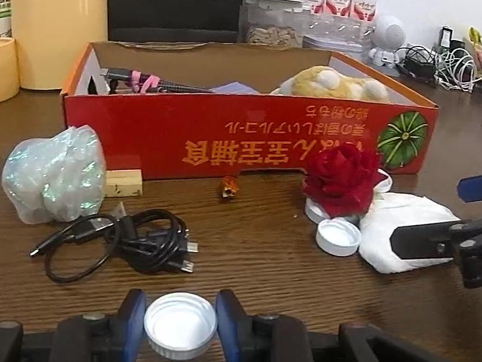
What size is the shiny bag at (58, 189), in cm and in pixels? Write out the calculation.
True size ≈ 5.5 cm
Edge pixels: (43, 137), (68, 221)
Size in pixels = √((68 - 43)² + (221 - 137)²) = 88 px
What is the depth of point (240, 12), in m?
0.64
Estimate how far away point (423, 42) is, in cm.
78.4
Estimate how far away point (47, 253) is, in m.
0.23
